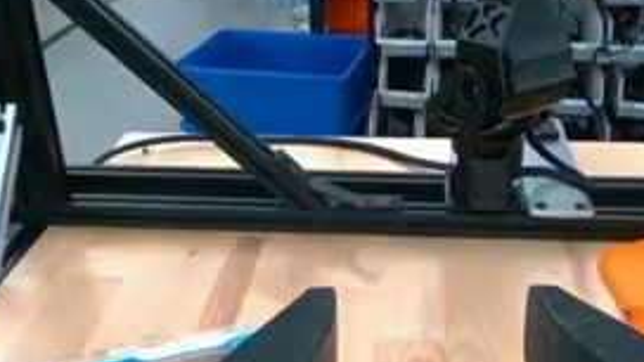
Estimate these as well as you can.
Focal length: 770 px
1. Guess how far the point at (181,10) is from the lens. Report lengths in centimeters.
402.6 centimeters.
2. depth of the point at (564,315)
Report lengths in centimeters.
9.2 centimeters.
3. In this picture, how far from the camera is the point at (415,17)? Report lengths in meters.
2.207 meters.
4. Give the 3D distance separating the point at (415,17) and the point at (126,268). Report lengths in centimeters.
176.4 centimeters.
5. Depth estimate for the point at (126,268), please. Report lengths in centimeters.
58.0 centimeters.
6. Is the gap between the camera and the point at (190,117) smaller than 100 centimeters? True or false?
True.
